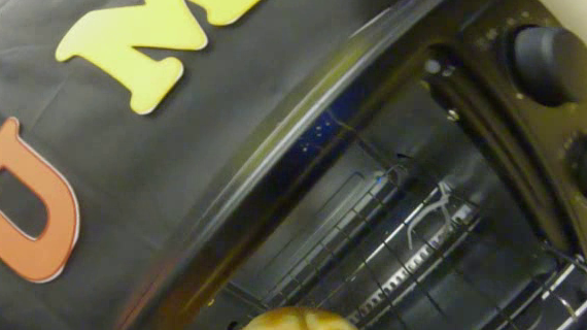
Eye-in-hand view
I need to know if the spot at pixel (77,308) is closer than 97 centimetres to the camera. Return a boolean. true
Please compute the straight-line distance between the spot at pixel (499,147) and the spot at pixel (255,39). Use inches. around 18.6 inches
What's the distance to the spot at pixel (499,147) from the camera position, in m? around 0.111 metres
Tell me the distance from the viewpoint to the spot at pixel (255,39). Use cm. around 50.3 centimetres
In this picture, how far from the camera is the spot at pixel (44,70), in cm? around 49.3 centimetres
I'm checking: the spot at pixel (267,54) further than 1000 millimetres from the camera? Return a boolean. false
